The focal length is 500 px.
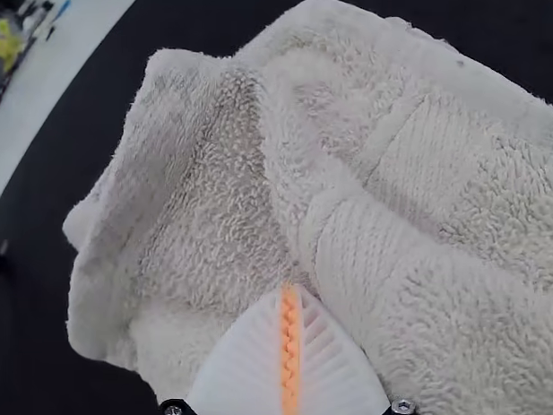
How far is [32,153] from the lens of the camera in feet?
1.351

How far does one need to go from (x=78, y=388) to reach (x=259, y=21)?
0.642 ft

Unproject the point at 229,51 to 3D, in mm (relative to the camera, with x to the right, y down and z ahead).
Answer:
(-23, -78, 234)

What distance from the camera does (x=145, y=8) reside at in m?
0.379

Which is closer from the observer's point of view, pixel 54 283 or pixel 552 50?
pixel 552 50

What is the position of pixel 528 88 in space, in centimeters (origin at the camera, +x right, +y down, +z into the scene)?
(6.9, -3.4, 11.6)

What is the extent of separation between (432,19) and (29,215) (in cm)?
31.3

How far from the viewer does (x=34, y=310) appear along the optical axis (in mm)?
256

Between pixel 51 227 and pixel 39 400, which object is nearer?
pixel 39 400

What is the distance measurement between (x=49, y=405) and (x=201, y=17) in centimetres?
24.1

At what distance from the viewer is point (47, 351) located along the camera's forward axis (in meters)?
0.225

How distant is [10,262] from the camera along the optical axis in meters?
0.325

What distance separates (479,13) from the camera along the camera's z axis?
0.141 meters

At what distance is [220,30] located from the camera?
0.255 m

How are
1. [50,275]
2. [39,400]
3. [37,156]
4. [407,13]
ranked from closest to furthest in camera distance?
[407,13], [39,400], [50,275], [37,156]

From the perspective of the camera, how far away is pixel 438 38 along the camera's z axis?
5.79 inches

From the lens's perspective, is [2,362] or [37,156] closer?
[2,362]

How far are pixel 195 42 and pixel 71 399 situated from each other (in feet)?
0.669

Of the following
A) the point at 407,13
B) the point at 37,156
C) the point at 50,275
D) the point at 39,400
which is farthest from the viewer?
the point at 37,156

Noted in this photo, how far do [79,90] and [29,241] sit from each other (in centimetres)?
15.1

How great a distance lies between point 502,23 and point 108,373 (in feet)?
0.639

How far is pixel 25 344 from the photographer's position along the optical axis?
0.248m

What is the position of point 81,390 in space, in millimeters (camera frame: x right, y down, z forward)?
(-87, 81, 189)
